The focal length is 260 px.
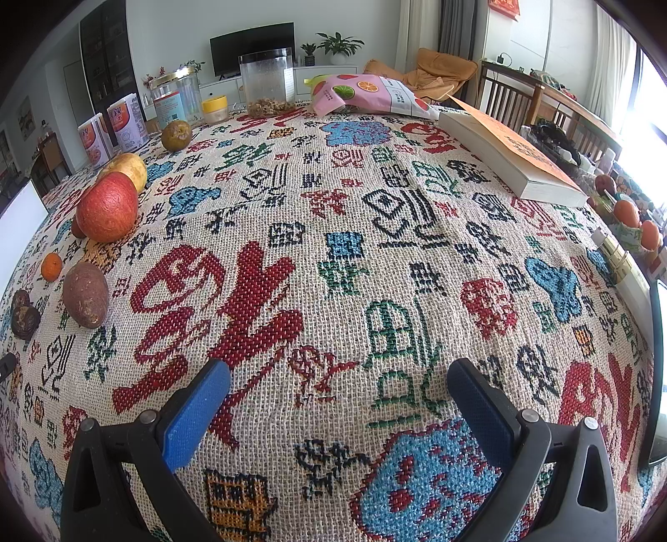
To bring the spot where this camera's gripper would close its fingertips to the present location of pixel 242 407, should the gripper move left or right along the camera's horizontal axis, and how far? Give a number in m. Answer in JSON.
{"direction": "left", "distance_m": 0.043}

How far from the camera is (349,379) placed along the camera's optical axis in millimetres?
109

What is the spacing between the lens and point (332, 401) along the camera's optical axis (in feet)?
0.338

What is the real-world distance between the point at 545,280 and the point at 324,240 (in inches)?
6.37

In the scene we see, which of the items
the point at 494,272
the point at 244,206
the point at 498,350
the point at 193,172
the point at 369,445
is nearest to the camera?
the point at 369,445

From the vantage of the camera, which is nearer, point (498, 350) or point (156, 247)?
point (498, 350)

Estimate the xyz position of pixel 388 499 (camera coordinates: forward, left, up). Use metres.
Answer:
(0.075, -0.020, -0.085)

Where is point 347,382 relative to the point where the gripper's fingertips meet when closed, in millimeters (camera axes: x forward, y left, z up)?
(-21, -4, -6)

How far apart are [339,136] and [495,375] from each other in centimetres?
28.1

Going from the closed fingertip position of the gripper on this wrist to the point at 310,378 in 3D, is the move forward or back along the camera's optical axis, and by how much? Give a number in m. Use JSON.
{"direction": "back", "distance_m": 0.020}

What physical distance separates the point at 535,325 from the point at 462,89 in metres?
2.408

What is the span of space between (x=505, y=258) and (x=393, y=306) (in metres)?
0.097

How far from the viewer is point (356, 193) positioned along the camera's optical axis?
0.181m

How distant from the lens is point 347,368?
0.368 ft

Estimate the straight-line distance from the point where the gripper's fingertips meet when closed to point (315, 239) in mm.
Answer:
75

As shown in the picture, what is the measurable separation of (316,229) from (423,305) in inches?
3.29

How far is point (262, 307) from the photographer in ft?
0.431

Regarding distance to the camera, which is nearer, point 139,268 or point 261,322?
point 261,322

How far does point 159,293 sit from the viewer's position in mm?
137

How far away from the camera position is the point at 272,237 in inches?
6.37

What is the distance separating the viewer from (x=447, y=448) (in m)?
0.087

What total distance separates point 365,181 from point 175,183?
0.662ft

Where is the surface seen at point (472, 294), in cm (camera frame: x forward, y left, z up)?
(13.4, -7.8, -0.5)

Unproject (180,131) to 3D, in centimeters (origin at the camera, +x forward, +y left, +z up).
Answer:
(26.3, 22.1, 21.9)

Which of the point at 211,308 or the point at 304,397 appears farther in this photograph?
the point at 211,308

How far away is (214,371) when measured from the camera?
0.301 feet

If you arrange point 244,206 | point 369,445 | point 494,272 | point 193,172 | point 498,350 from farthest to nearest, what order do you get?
point 193,172, point 244,206, point 494,272, point 498,350, point 369,445
